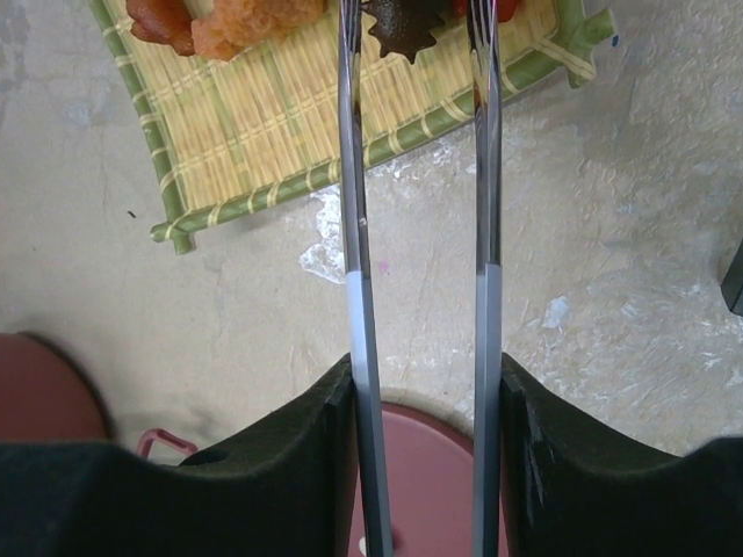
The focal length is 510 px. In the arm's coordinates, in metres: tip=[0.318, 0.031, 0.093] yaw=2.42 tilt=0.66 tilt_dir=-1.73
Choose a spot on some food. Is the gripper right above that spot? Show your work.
Food: pixel (245, 22)
Spot straight below the gripper: (501, 298)
Error right in the picture ≈ -0.091 m
Error up in the picture ≈ 0.110 m
Picture right, in the arm's axes = (cos(yaw), sin(yaw)) = (cos(2.42), sin(2.42)) = (-0.751, 0.661)
Picture up, in the arm's axes = (-sin(yaw), cos(yaw)) = (-0.661, -0.751)
Move = error right * picture right + error up * picture up = -0.091 * (-0.751, 0.661) + 0.110 * (-0.661, -0.751) = (-0.004, -0.143) m
Target = tip + move = (0.318, 0.031) + (-0.004, -0.143) = (0.314, -0.112) m
Distance to move = sqrt((-0.004)^2 + (-0.143)^2) = 0.143 m
Lined up (within 0.02 m)? 0.143 >= 0.02, so no
